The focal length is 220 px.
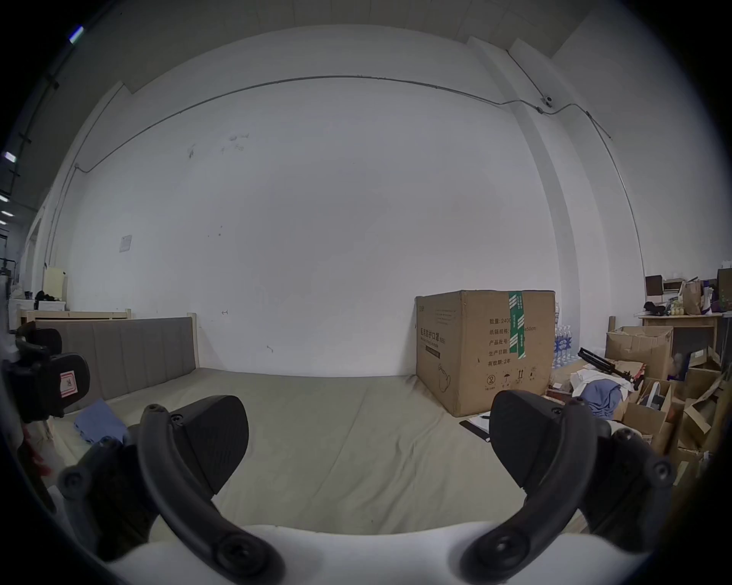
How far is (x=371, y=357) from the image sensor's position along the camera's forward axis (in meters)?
1.299

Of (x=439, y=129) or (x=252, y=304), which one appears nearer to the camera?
(x=252, y=304)

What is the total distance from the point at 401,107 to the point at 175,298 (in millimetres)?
2447

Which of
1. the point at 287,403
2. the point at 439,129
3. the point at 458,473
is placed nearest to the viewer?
the point at 458,473

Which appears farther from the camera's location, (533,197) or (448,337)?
(533,197)

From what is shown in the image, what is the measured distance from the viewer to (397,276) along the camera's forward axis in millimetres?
1346

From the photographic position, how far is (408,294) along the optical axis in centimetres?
134.4

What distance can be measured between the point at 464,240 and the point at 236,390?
1.673 metres

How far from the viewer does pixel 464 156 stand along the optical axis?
144.8 centimetres

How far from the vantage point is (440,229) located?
1.386 meters

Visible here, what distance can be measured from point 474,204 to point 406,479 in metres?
1.682

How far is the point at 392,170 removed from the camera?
4.577 feet

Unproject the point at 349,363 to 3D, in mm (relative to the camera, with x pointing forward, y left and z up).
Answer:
(1285, 98, -436)

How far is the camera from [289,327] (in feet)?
4.192

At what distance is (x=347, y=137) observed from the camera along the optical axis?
1401mm

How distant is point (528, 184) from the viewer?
1.489 meters

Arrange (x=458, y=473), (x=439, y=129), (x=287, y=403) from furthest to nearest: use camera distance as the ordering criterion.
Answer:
(x=439, y=129) → (x=287, y=403) → (x=458, y=473)

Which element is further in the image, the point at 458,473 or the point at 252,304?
the point at 252,304

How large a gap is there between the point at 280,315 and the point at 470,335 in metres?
1.070

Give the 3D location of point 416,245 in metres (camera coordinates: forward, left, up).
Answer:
(1.367, -0.334, 0.312)

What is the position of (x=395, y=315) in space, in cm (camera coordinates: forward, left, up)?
(133.0, -18.7, -14.3)

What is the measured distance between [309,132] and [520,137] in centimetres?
218.0

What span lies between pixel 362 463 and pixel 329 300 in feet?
3.155
